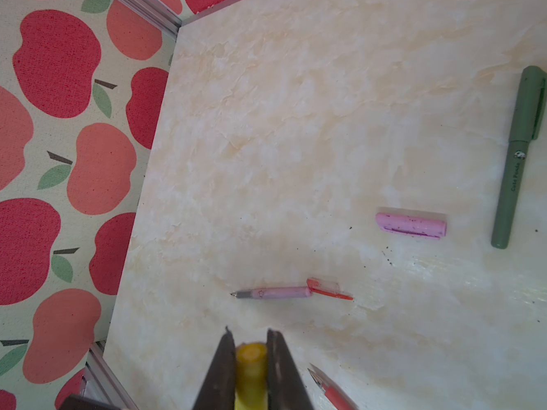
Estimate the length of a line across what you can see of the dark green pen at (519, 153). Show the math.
Real size ≈ 13.8 cm
Edges: (501, 248), (537, 67)
Apparent size = √((537 - 501)² + (248 - 67)²) = 185 px
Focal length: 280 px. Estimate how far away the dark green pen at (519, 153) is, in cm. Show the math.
Distance = focal length × real size / apparent size = 280 × 13.8 / 185 = 20.9 cm
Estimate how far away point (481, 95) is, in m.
0.247
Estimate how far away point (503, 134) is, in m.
0.232
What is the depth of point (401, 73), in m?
0.295
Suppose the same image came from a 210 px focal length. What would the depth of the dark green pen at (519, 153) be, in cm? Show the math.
Distance = focal length × real size / apparent size = 210 × 13.8 / 185 = 15.7 cm
